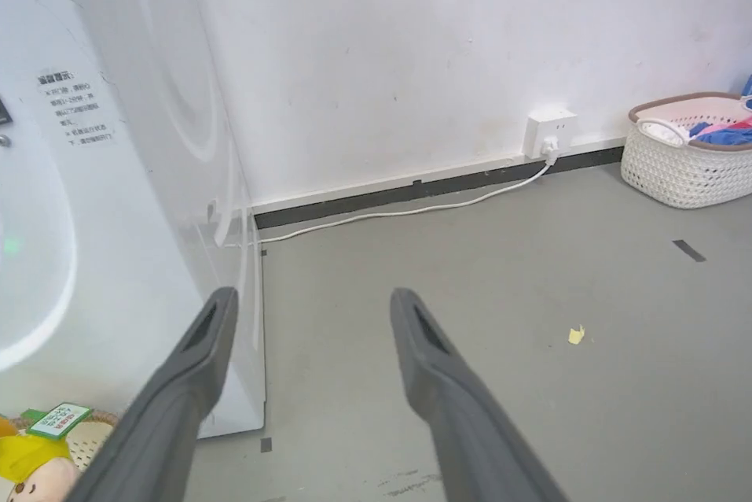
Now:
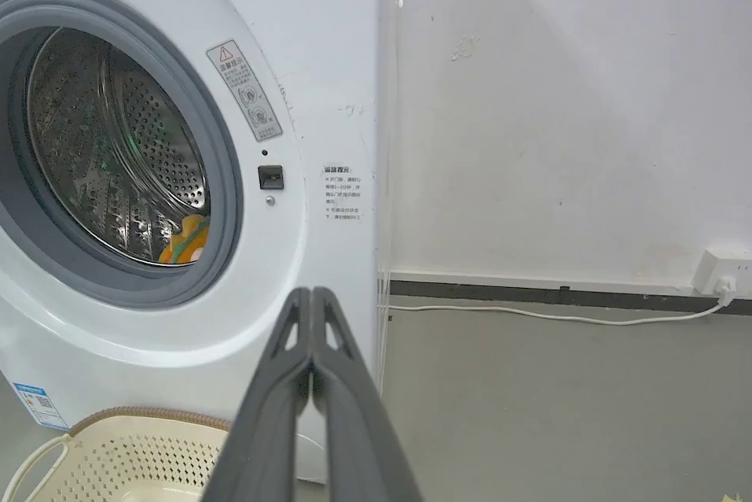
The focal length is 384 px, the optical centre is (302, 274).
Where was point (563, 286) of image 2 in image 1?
[416, 180]
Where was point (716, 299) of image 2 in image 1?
[543, 161]
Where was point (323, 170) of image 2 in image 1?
[38, 82]
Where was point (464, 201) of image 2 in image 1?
[303, 113]
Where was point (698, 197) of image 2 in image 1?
[513, 67]
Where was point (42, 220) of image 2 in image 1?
out of view
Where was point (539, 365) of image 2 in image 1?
[405, 260]
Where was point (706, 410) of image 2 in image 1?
[547, 260]
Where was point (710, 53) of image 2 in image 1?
out of view
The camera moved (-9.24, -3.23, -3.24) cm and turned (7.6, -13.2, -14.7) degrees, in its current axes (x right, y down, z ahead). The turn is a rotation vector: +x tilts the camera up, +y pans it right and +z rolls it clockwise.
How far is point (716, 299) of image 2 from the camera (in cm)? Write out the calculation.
Match in image 1: (543, 161)
Lens distortion: too large to triangulate
Depth by eye: about 76.7 cm
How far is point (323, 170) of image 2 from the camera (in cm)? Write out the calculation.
Match in image 1: (38, 82)
Lens distortion: small
Without the rotation = (38, 82) rotated by (-7.6, 13.2, 14.7) degrees = (203, 117)
Shift in x = 203 - 323 = -120 px
Pixels from centre = 203 - 302 = -99 px
Depth = (focal length * move right - pixels from centre * move ahead) / shift = (384 * (-9.24) - (-99) * (-3.24)) / (-120) = (-3548.16 - 320.76) / (-120) = -3868.92 / (-120) = 32.2 cm
